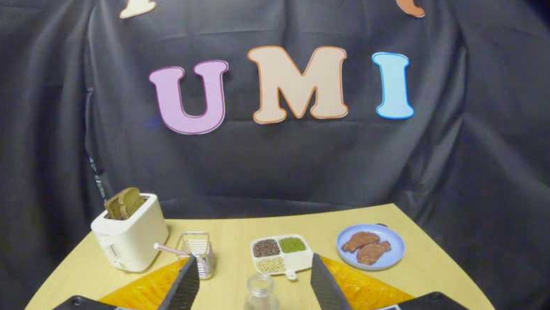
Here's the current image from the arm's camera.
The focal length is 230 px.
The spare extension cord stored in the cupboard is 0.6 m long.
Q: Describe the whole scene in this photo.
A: A light wooden table stands in front of a black cloth backdrop with colorful letters on it, including U, M and I. On the table are a white toaster with bread, a small metal wire basket, a white divided tray of small food bits, a clear container and a blue plate with brown pieces of food. Two gripper fingers with orange parts reach in from the bottom.
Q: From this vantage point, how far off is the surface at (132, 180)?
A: Approx. 83.2 cm
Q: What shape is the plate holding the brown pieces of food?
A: Round
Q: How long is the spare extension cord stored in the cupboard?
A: 0.6 m
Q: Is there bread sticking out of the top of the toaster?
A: Yes, there are slices of bread sticking out of the toaster.
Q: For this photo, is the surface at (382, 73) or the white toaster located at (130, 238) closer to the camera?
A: The white toaster located at (130, 238)
